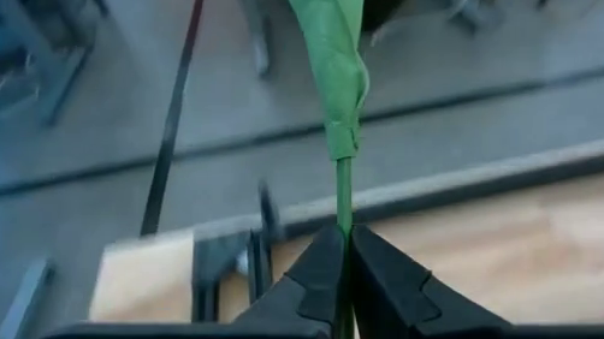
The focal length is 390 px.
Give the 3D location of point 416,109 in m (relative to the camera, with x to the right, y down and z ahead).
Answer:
(0.515, -0.266, 1.733)

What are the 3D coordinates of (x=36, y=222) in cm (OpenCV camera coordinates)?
(-114.4, 23.2, 169.3)

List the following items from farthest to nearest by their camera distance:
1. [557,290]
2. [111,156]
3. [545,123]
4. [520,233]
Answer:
[111,156], [545,123], [520,233], [557,290]

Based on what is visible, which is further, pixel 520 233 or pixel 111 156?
pixel 111 156

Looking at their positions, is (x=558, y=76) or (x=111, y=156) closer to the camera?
(x=558, y=76)

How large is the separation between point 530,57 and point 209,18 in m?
1.995

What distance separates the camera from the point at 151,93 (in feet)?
7.288

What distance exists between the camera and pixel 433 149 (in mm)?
1538

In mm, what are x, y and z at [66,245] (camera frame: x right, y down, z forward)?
(-946, 308, 1576)

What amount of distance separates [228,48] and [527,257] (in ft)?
7.572

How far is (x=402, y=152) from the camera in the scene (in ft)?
5.139

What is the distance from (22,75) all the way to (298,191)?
2.218 metres

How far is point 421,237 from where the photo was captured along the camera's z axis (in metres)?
0.378

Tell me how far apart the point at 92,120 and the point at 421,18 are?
6.327 feet

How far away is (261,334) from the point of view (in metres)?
0.035

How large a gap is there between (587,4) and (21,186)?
119.04 inches

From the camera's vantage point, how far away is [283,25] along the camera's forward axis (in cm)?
245.7

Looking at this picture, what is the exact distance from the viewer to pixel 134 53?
256.5cm

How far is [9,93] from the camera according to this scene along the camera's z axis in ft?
8.152

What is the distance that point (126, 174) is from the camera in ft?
5.882

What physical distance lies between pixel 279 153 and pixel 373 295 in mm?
1638

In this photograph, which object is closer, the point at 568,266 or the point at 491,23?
the point at 568,266

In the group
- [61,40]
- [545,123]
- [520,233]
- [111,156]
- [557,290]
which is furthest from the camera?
[61,40]
